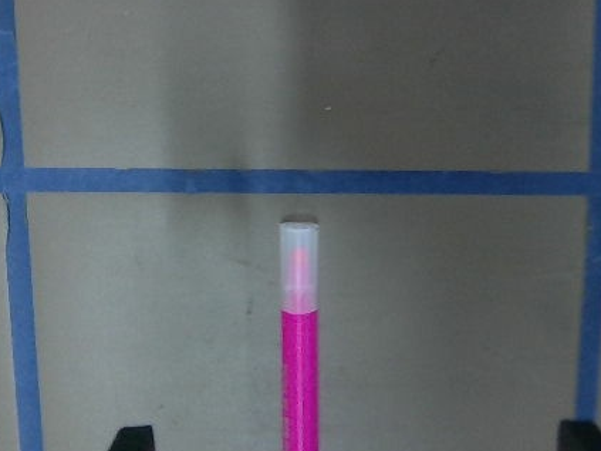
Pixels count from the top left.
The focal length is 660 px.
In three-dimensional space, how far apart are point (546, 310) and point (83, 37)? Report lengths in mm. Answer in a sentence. It's about 222 mm.
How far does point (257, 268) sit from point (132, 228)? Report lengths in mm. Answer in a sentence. The distance is about 54 mm.
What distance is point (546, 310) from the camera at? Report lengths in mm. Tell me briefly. Depth: 284 mm.
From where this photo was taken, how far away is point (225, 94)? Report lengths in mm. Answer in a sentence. The camera is 262 mm from point (225, 94).
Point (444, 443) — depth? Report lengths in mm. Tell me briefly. 295 mm or so.
